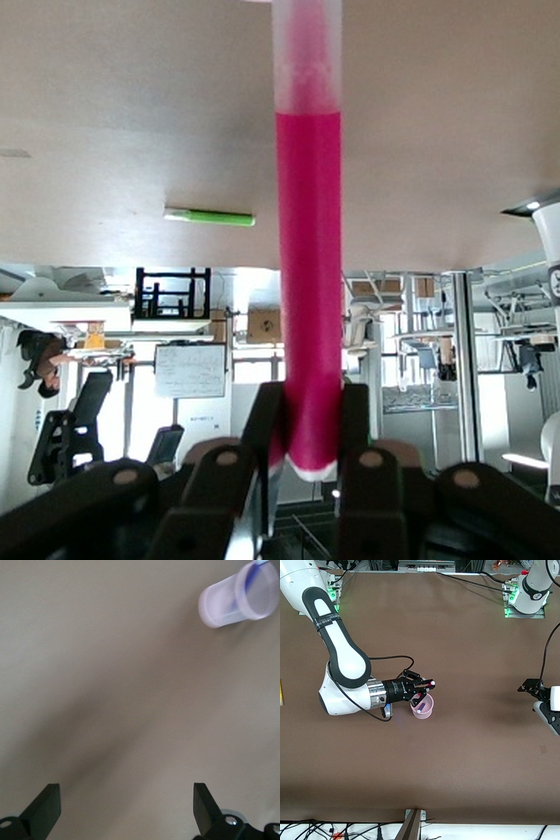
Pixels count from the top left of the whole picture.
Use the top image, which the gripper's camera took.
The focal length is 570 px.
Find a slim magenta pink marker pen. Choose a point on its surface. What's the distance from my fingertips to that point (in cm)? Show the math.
Where the fingertips would meet: at (317, 417), depth ≈ 16.4 cm
Slim magenta pink marker pen: at (308, 222), depth ≈ 12.8 cm
Forward = object depth - fingertip depth = 12.8 - 16.4 = -3.6 cm
Right of the fingertips ≈ 0.1 cm
Down from the fingertips ≈ -5.7 cm
Total distance = √(forward² + right² + down²) = √((-3.6)² + 0.1² + (-5.7)²) = 6.7 cm
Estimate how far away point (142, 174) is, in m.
0.649
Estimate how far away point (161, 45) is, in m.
0.389
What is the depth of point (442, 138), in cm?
57.0
